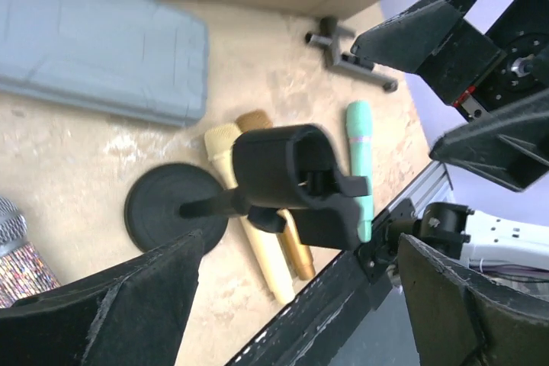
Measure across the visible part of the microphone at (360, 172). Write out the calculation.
Real size ≈ 23.5 cm
Edges: (359, 101), (361, 241)
Size in pixels = √((361 - 359)² + (241 - 101)²) = 140 px
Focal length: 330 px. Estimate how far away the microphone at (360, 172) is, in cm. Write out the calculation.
Depth = focal length · real size / size in pixels = 330 · 23.5 / 140 = 55.4 cm
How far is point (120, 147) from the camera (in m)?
0.328
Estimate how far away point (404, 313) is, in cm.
61.2
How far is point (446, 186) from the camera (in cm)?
80.4
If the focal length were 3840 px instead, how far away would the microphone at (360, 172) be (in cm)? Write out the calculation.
Depth = focal length · real size / size in pixels = 3840 · 23.5 / 140 = 644.6 cm
